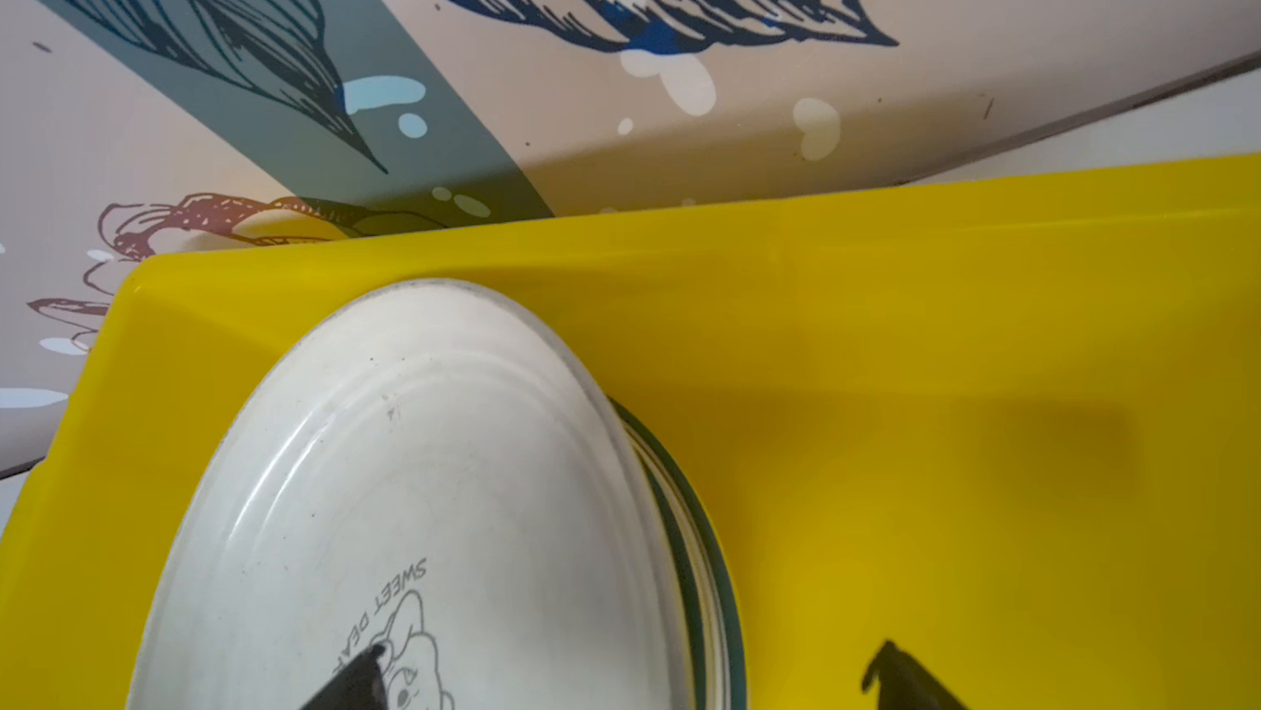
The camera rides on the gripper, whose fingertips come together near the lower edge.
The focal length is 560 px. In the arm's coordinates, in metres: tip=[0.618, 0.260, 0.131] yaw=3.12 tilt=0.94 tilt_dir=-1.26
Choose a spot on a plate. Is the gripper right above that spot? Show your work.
Plate: pixel (424, 506)
Spot straight below the gripper: (652, 674)
Offset right in the image ≈ -0.079 m
Offset up in the image ≈ 0.037 m
Image right, in the arm's axes = (cos(yaw), sin(yaw)) = (cos(3.12), sin(3.12)) = (-1.000, 0.022)
Image up, in the arm's axes = (-sin(yaw), cos(yaw)) = (-0.022, -1.000)
Move = offset right × image right + offset up × image up = -0.079 × (-1.000, 0.022) + 0.037 × (-0.022, -1.000) = (0.078, -0.039) m
Target = tip + move = (0.618, 0.260) + (0.078, -0.039) = (0.696, 0.221) m
Length of the move = √(0.078² + (-0.039)²) = 0.087 m
Lined up (within 0.02 m)? 0.087 ≥ 0.02, so no
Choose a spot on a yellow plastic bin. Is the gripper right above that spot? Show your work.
Yellow plastic bin: pixel (1039, 420)
Spot straight below the gripper: (652, 674)
Offset right in the image ≈ 0.094 m
Offset up in the image ≈ 0.061 m
Image right, in the arm's axes = (cos(yaw), sin(yaw)) = (cos(3.12), sin(3.12)) = (-1.000, 0.022)
Image up, in the arm's axes = (-sin(yaw), cos(yaw)) = (-0.022, -1.000)
Move = offset right × image right + offset up × image up = 0.094 × (-1.000, 0.022) + 0.061 × (-0.022, -1.000) = (-0.095, -0.059) m
Target = tip + move = (0.618, 0.260) + (-0.095, -0.059) = (0.523, 0.201) m
Length of the move = √((-0.095)² + (-0.059)²) = 0.112 m
Lined up (within 0.02 m)? 0.112 ≥ 0.02, so no
